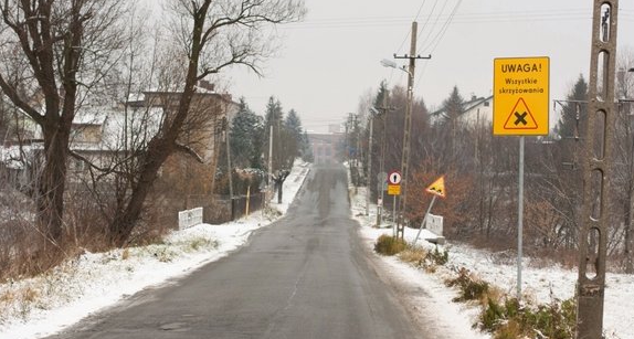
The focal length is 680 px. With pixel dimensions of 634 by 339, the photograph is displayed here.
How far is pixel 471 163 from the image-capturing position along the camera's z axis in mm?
67709

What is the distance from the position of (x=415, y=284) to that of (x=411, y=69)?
14440 millimetres

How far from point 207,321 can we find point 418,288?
242 inches

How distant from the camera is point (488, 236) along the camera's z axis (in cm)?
5270

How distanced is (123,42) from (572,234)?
30.1 metres

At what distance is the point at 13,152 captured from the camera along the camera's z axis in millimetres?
21344

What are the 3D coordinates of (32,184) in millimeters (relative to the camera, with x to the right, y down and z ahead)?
(-7066, 384, 16950)

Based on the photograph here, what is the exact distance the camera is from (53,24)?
20.5 m

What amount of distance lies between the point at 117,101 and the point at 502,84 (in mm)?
17708

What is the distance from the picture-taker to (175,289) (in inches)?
508

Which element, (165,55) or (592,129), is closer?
(592,129)

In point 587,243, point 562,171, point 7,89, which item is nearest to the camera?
point 587,243

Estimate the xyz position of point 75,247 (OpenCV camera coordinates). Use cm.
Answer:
(-599, 195, 1693)

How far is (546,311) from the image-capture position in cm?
858

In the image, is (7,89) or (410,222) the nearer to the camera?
(7,89)

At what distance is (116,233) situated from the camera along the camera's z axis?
23.1 meters

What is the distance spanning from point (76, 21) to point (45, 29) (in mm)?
976

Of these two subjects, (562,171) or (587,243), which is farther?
(562,171)

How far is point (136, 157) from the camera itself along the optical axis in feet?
78.8

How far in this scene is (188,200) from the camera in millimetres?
44098

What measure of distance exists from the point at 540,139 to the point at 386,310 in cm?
5586

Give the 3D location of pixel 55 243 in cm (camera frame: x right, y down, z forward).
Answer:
(-625, 177, 1632)

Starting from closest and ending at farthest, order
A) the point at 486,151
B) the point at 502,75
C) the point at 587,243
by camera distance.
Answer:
the point at 587,243
the point at 502,75
the point at 486,151
